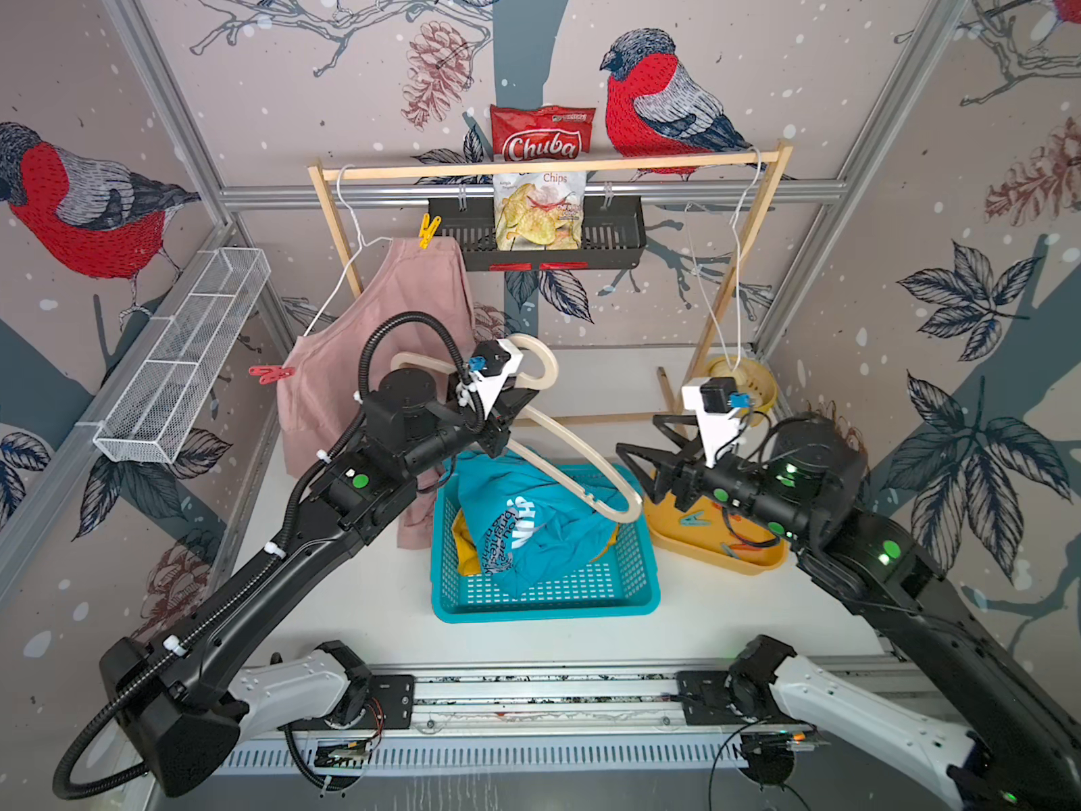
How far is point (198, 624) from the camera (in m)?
0.409
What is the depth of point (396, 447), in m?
0.494
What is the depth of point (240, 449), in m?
1.040
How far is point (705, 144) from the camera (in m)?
0.916
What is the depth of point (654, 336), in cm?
126.1
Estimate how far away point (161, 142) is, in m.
0.839
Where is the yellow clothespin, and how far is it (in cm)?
(428, 228), 78.2 cm
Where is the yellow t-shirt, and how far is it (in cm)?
(466, 537), 86.2 cm
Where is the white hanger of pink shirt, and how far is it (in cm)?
(364, 241), 68.3 cm
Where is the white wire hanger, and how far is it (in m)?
(688, 208), 1.021 m
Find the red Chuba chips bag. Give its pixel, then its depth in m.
(534, 212), 0.871 m
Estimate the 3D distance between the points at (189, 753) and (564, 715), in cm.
52.9
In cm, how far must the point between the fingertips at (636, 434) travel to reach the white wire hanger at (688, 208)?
63.0
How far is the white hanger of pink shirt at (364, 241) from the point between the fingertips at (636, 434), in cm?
45.0
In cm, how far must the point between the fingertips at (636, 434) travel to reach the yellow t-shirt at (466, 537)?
39.3
